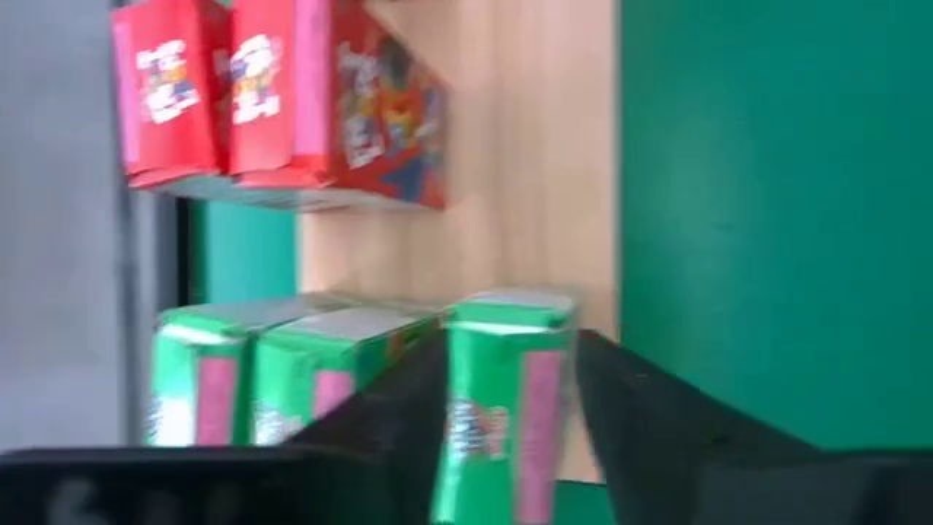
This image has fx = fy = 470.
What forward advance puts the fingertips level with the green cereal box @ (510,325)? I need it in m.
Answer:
0.031 m
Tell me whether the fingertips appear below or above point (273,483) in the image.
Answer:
above
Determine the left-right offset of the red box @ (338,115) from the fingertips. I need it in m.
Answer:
0.057 m to the left
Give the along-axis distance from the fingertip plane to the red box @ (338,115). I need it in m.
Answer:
0.078 m
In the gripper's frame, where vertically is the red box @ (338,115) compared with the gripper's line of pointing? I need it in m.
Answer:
0.049 m up
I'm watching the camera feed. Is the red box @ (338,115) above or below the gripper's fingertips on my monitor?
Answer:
above
